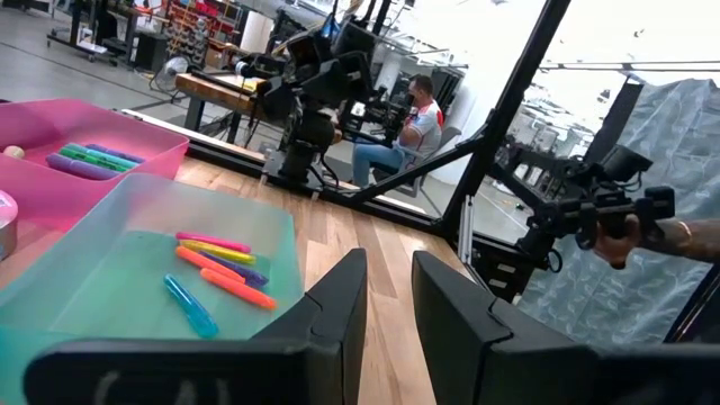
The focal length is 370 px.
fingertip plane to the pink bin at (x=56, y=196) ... 0.24 m
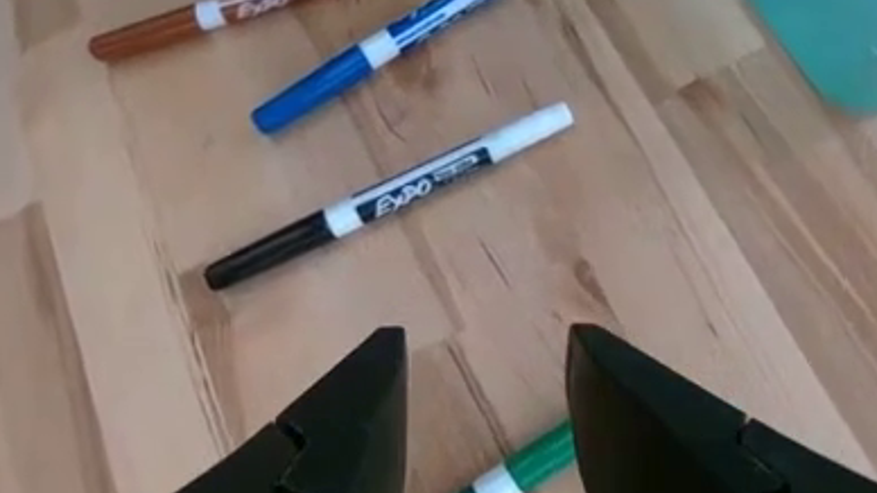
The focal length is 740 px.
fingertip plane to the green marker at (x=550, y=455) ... 0.08 m
